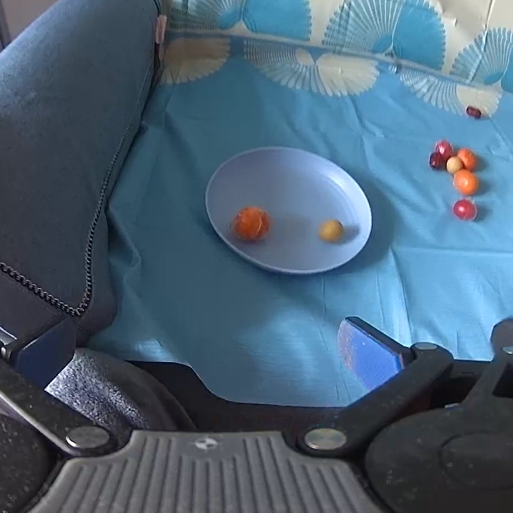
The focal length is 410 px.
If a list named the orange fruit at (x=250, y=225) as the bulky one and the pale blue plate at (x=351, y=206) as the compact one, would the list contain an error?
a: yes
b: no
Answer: a
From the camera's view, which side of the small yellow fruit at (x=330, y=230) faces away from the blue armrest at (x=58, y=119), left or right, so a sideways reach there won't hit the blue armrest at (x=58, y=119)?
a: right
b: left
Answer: a
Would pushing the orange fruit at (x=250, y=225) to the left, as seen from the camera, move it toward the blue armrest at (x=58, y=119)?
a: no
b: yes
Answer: b
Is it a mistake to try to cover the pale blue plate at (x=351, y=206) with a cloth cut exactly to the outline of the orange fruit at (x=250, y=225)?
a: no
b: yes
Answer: b
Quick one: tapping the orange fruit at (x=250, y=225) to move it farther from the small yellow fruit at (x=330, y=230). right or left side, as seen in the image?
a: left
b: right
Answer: b
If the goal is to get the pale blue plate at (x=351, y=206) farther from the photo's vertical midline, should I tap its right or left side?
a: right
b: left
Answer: b
